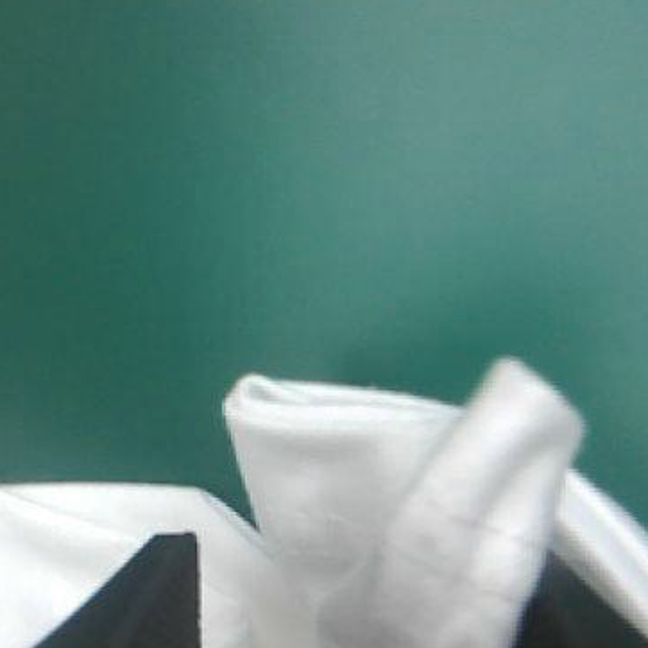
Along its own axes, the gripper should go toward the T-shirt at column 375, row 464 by 0.004 metres right and 0.013 metres up.
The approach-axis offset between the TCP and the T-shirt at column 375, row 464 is 0.015 metres.
